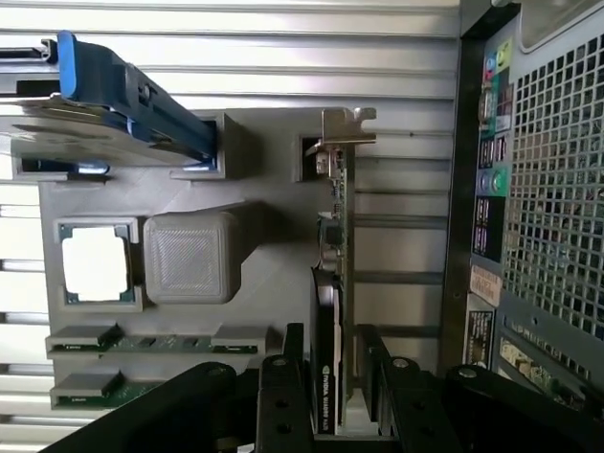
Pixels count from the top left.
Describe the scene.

A black gripper holds a graphics card upright above a gray tray of computer parts. The tray holds a processor, green memory sticks and a blue-framed drive, and it rests on a ribbed metallic surface. On the right is part of a computer case with a metal mesh panel and colored ports.

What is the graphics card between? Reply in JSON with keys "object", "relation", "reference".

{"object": "graphics card", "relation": "between", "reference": "black gripper fingers"}

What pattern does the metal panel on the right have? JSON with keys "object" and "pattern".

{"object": "metal panel", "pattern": "mesh of small holes"}

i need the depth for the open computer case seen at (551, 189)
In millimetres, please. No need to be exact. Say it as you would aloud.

One hundred sixty-four millimetres.

